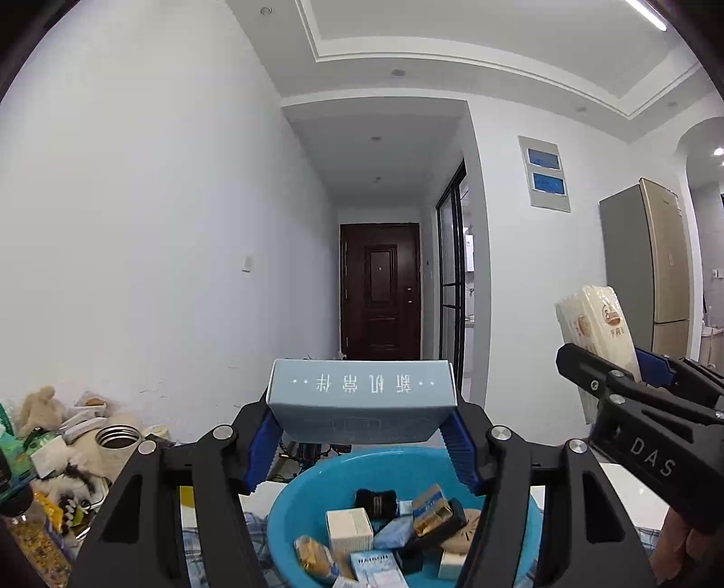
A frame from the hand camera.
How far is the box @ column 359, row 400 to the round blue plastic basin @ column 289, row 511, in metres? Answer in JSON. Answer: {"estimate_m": 0.32}
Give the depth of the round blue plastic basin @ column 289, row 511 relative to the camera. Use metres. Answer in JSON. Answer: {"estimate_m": 0.28}
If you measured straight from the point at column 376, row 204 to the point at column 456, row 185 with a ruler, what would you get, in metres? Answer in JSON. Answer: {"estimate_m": 1.84}
